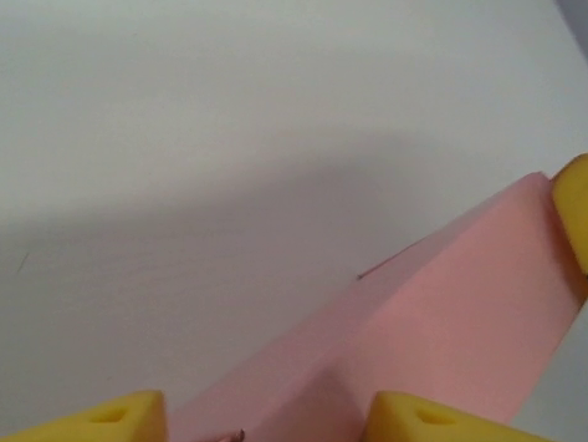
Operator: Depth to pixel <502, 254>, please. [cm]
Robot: 14.2 cm
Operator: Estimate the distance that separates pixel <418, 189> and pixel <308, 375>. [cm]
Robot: 22.3 cm
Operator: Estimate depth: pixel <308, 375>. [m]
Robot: 0.092 m
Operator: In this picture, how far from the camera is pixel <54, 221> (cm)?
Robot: 17.1 cm
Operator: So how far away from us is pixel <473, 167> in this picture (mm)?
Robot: 340 mm
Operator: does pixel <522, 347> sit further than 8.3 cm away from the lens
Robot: yes
